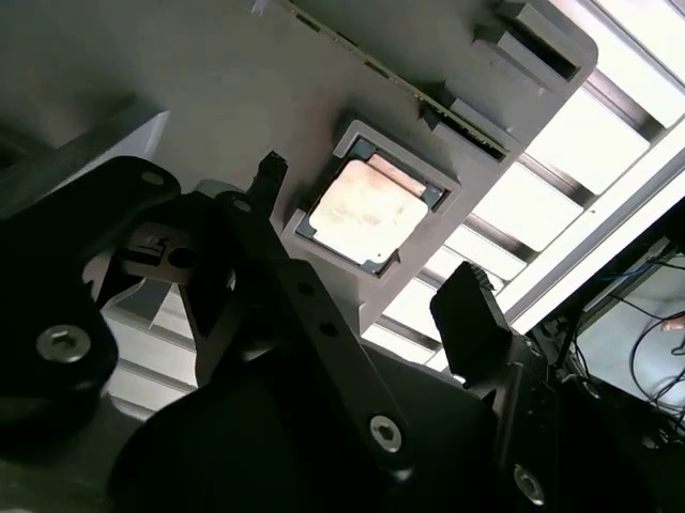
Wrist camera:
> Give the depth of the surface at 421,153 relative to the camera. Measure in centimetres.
18.8 cm.
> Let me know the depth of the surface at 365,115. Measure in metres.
0.181 m.
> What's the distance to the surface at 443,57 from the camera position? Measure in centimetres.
16.8 cm.
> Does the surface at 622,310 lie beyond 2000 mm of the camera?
No.
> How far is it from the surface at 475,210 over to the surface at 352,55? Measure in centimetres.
9.7 cm.
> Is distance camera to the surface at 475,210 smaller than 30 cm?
Yes.
